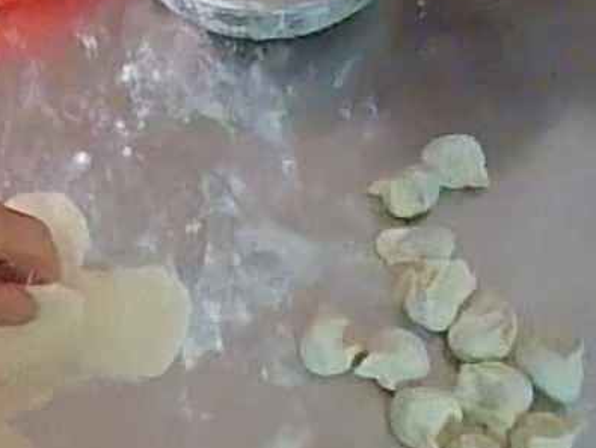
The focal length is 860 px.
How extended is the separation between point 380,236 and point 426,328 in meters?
0.058

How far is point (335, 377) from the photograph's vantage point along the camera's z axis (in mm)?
495

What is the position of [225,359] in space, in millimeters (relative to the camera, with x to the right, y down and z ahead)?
(-42, 76, 500)

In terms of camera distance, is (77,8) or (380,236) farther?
(77,8)

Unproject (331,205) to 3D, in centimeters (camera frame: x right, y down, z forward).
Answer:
(2.0, -1.2, 54.2)

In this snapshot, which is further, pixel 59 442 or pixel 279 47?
pixel 279 47

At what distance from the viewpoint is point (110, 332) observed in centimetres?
49.5

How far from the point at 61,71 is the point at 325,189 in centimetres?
19.6

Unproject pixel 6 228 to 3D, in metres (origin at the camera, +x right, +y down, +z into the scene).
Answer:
(-0.144, 0.003, 0.415)

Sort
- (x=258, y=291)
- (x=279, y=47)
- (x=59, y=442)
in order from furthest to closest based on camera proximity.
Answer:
(x=279, y=47)
(x=258, y=291)
(x=59, y=442)

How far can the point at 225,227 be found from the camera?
0.536 metres

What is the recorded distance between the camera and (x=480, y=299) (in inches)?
19.54

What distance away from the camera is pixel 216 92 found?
0.572 metres

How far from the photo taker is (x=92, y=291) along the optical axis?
510mm

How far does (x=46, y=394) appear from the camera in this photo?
46.6 cm

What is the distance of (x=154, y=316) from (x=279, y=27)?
196mm

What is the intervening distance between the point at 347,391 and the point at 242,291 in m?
0.083

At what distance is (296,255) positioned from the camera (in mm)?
531

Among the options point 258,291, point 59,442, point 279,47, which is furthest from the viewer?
point 279,47

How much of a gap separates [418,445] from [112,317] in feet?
0.590

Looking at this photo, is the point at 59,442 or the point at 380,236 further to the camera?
the point at 380,236

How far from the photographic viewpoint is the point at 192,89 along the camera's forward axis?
1.880 feet

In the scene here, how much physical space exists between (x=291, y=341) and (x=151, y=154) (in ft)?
0.493
